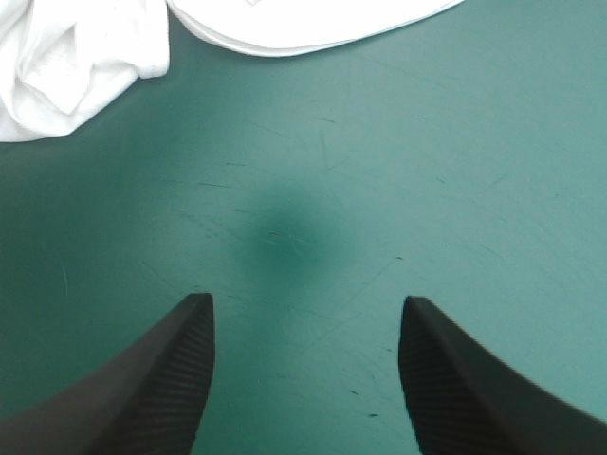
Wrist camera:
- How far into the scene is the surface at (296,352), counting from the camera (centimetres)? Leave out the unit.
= 29.2
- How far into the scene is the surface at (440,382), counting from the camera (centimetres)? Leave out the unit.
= 9.2
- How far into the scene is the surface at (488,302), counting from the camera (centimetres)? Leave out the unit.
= 29.8
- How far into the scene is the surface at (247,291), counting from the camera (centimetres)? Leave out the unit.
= 29.0
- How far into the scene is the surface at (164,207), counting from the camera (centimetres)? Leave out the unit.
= 28.6
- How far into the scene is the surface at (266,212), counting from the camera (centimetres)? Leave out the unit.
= 28.9
